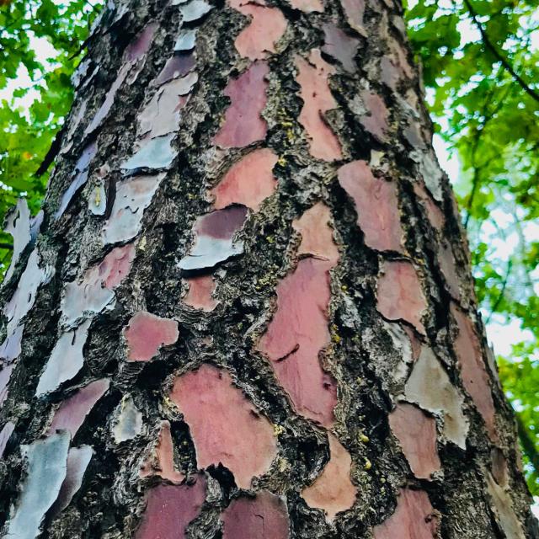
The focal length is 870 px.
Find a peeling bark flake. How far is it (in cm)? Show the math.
Location: (303, 340)
Opposite edges: (300, 261), (306, 416)
Size in pixels = √((306 - 300)² + (416 - 261)²) = 155 px
Real size ≈ 14.0 cm
Depth = focal length · real size / size in pixels = 870 · 14.0 / 155 = 78.6 cm
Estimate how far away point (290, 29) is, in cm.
94.5
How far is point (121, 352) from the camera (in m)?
0.784
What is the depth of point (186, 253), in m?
0.820
